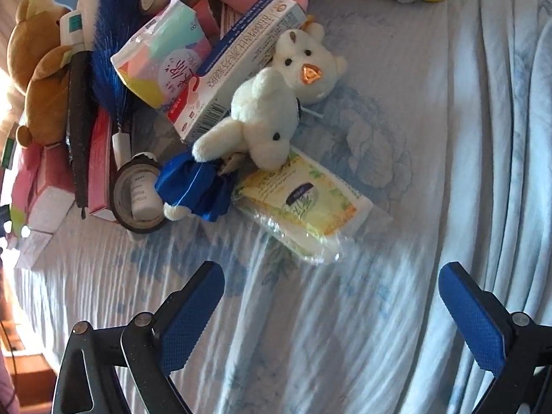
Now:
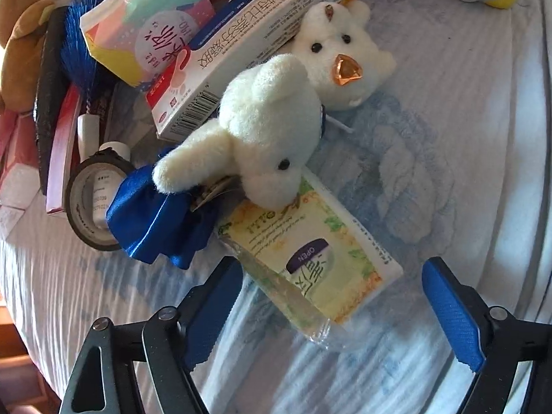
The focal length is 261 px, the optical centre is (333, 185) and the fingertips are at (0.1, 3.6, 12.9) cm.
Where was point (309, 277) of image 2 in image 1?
[302, 206]
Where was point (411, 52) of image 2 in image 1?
[361, 52]
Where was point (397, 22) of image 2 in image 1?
[349, 32]
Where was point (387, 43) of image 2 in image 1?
[342, 50]
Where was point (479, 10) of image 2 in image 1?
[417, 7]
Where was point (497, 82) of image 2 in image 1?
[435, 60]
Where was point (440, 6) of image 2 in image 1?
[383, 12]
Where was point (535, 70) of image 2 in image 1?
[467, 43]
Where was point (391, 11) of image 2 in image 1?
[344, 24]
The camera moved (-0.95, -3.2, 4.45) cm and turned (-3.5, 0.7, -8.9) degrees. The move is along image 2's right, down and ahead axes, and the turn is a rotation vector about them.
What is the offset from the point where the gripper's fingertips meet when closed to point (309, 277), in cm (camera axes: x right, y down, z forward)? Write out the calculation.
In image 1: (302, 206)
Lens distortion: small
With the camera's turn undone = (302, 206) rotated by (3.5, -0.7, 8.9) degrees = (297, 185)
Disparity in y = 185 − 277 = -92 px
Pixels from centre = 185 − 185 = 0 px
Depth = (focal length × move down − pixels from centre × move ahead) ÷ disparity = (261 × (-3.2) − 0 × 4.45) ÷ (-92) = (-835.2 − 0) ÷ (-92) = -835.2 ÷ (-92) = 9.1 cm
Right of the camera = (x − centre x) × depth ÷ focal length = (309 − 333) × 9.1 ÷ 261 = -0.8 cm
Down from the camera = (y − centre y) × depth ÷ focal length = (277 − 185) × 9.1 ÷ 261 = 3.2 cm
Offset = (right, down, depth) − fingertips = (-0.8, 3.2, 9.1) − (0.1, 3.6, 12.9) = (-0.9, -0.4, -3.8) cm
Between the fingers? maybe
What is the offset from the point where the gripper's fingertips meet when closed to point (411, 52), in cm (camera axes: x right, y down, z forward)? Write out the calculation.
In image 1: (361, 52)
Lens distortion: too large to triangulate
Estimated depth ≈ 13.5 cm
Right of the camera ≈ 4.6 cm
Down from the camera ≈ -7.9 cm
Offset = (right, down, depth) − fingertips = (4.6, -7.9, 13.5) − (0.1, 3.6, 12.9) = (4.5, -11.5, 0.6) cm
Between the fingers? no
